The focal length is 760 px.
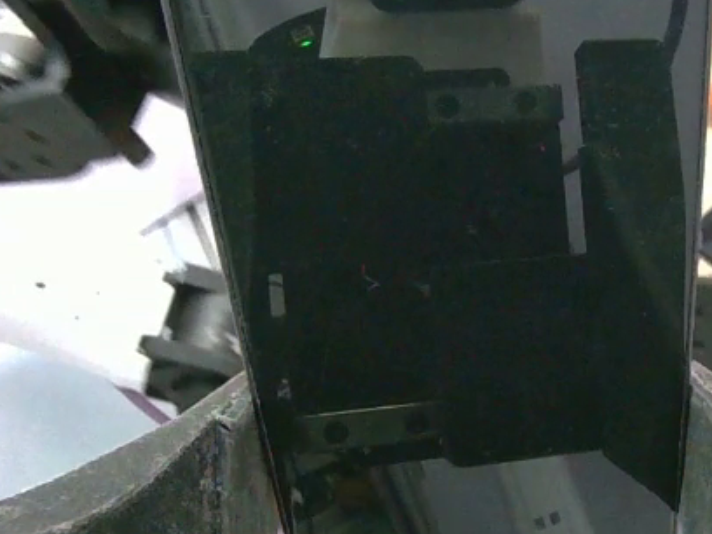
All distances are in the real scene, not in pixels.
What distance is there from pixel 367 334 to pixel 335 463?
0.080ft

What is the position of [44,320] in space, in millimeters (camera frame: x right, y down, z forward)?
(-169, 30, 454)

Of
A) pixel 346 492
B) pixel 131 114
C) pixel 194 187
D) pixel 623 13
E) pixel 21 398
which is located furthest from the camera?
pixel 194 187

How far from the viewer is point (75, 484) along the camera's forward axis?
0.093 m

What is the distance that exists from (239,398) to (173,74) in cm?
18.4

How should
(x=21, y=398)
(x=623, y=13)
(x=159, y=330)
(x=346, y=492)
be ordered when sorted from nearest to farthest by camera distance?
1. (x=623, y=13)
2. (x=346, y=492)
3. (x=159, y=330)
4. (x=21, y=398)

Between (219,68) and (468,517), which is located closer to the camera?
(219,68)

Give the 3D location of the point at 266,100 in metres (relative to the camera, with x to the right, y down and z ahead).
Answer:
(-0.011, -0.022, 0.104)

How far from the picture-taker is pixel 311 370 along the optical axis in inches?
4.67

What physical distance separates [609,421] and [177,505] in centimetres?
6.6

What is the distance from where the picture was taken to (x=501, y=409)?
0.388 ft

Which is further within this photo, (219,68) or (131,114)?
(131,114)

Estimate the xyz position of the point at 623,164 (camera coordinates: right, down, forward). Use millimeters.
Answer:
(37, -14, 101)

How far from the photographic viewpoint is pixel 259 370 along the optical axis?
12.0 centimetres

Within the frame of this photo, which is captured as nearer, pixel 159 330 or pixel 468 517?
pixel 468 517

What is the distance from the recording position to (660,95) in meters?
0.097

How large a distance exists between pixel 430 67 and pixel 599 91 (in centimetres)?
2.3

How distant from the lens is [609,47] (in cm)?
9.6

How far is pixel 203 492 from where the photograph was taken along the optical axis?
0.336 ft

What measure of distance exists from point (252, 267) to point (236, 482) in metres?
0.031

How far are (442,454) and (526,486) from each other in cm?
1.6

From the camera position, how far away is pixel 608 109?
9.8 cm

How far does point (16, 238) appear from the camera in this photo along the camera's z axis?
469 millimetres
